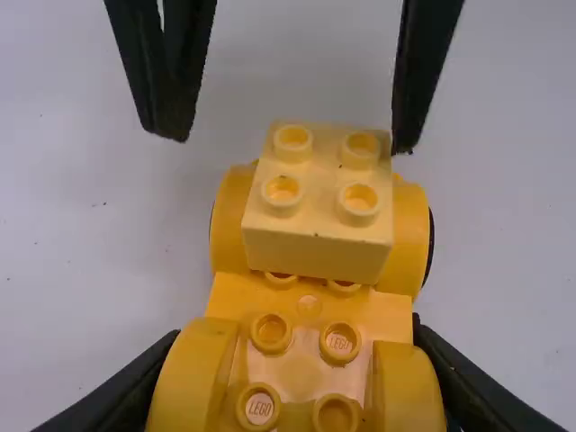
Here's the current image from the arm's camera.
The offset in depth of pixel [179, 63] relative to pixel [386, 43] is -0.10 metres.
